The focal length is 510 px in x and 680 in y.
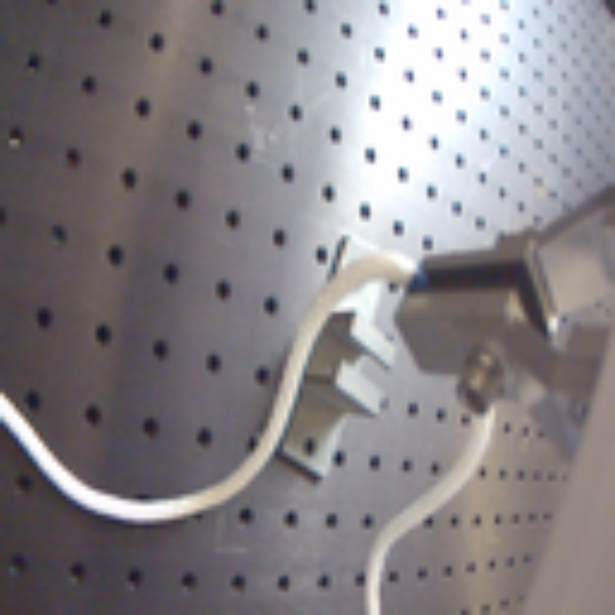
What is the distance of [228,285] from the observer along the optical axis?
22.0 cm

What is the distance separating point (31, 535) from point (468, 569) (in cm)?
26.9

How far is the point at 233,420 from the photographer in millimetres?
218

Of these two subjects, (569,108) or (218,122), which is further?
(569,108)

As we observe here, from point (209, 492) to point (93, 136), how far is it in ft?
0.395

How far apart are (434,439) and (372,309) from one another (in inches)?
3.06

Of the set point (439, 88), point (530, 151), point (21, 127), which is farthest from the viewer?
point (530, 151)

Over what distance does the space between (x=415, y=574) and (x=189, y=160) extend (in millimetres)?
214

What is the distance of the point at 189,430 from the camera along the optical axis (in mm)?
207

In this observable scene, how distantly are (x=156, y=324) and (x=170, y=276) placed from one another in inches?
0.73

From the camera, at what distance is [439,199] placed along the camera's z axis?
0.298 meters

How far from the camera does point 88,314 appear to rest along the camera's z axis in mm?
184

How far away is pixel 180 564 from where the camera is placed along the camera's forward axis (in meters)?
0.202

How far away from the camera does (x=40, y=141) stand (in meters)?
0.174

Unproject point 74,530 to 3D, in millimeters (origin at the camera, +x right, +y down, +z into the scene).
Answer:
(-94, 65, 177)

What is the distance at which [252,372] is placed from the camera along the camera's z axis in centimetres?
22.4

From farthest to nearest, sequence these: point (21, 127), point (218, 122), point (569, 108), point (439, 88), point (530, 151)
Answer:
point (569, 108) > point (530, 151) > point (439, 88) > point (218, 122) > point (21, 127)

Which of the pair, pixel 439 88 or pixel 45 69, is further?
pixel 439 88

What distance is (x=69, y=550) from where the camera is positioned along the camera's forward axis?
6.92 inches

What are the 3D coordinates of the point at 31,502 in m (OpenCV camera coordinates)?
(-0.108, 0.055, 0.168)

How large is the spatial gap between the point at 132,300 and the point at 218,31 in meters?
0.101

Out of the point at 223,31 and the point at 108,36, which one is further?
the point at 223,31

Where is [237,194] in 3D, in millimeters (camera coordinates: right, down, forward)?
(-33, -39, 222)
